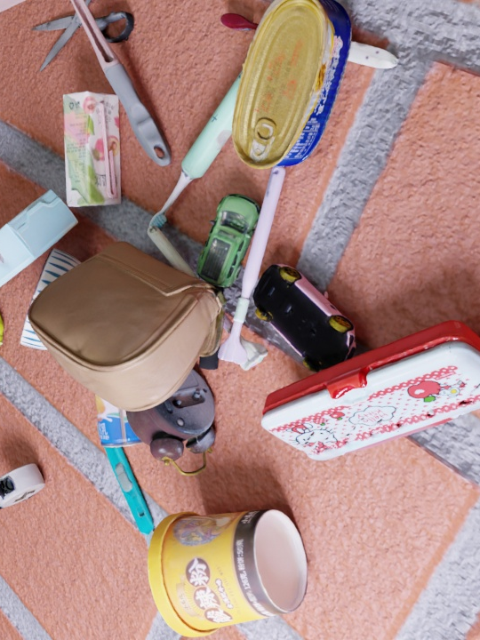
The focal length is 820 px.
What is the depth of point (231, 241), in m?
0.763
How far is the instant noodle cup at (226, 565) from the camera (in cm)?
77.7
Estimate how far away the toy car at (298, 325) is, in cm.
73.4
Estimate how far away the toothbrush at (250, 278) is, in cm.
75.6
